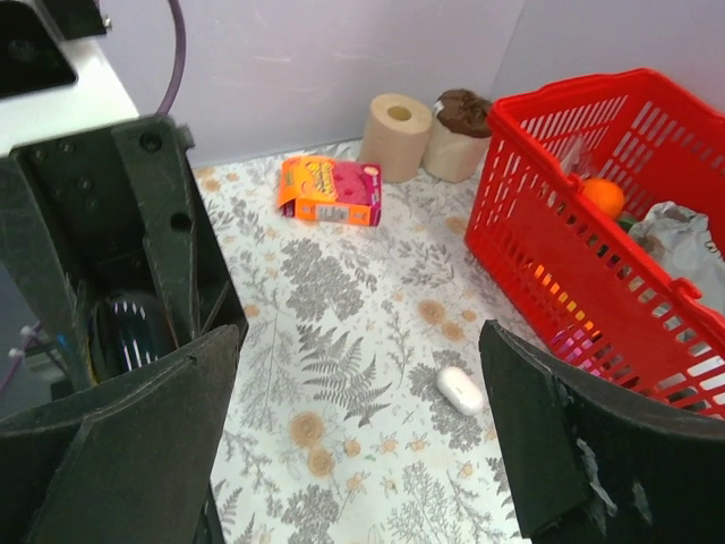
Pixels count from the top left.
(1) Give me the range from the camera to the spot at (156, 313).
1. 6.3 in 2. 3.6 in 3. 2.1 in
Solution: 1
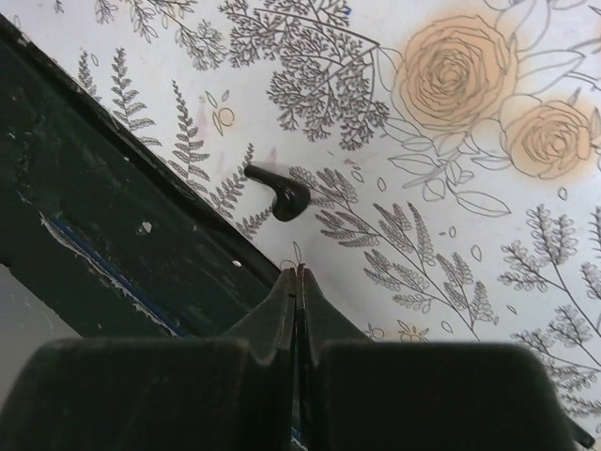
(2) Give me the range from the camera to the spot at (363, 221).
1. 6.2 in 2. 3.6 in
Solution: 1
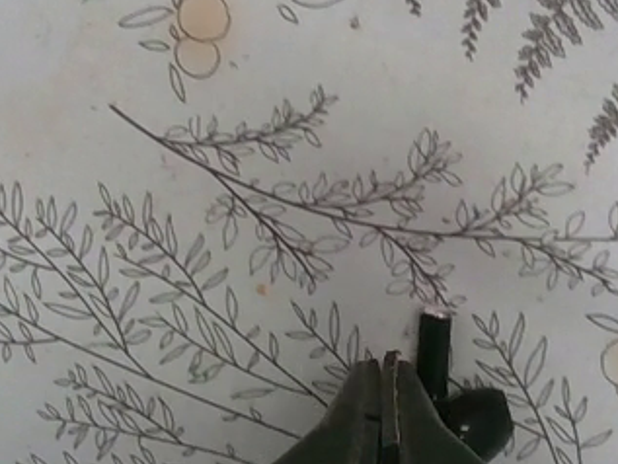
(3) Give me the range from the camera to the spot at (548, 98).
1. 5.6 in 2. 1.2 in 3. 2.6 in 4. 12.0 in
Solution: 1
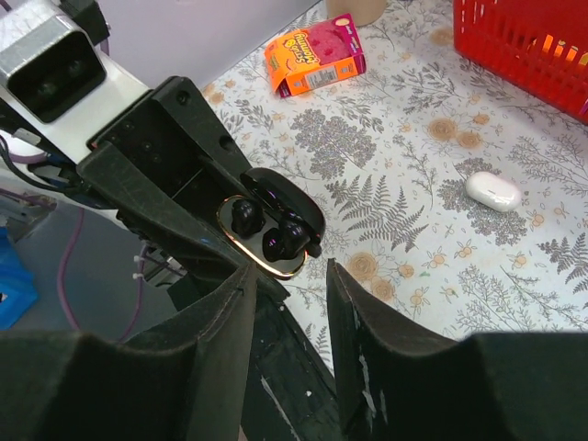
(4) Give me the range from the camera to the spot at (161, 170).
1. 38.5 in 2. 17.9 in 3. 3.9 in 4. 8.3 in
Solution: 4
